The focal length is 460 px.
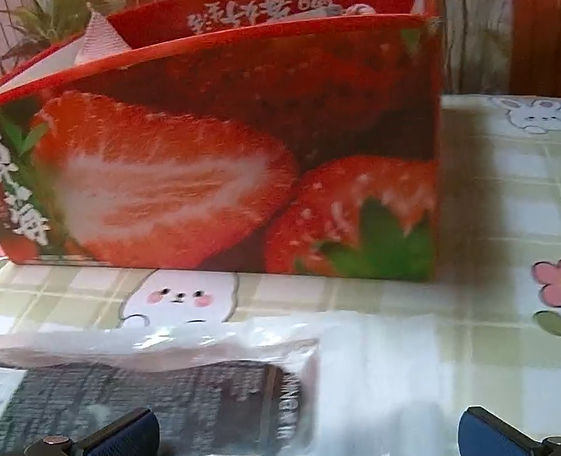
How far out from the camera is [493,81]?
0.48 m

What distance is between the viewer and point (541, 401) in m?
0.15

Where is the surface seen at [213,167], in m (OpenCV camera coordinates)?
(-0.031, -0.028, 0.208)

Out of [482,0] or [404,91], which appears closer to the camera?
[404,91]

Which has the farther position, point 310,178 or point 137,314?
point 137,314

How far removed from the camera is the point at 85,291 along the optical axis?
27.0 centimetres

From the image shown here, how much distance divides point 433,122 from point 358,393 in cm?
10.9

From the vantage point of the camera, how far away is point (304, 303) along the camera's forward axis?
22.5 cm

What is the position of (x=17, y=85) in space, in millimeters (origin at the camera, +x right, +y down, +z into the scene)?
(-205, -119, 309)

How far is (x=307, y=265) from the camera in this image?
0.23 m

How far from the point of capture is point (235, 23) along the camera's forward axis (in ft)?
1.25

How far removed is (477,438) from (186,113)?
165mm

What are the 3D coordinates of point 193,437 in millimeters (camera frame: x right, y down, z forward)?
(-32, 74, 152)

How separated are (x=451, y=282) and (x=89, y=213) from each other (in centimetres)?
20.0

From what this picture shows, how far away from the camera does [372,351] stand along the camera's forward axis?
192mm

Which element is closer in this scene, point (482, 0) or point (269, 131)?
point (269, 131)

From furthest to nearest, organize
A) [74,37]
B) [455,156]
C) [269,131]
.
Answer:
[74,37], [455,156], [269,131]

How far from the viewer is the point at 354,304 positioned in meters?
0.22

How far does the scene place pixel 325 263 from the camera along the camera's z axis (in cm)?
22.8

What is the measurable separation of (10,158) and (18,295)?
0.331ft

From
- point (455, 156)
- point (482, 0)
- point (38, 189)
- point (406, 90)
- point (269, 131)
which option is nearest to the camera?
point (406, 90)

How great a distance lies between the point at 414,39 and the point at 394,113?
3.1cm
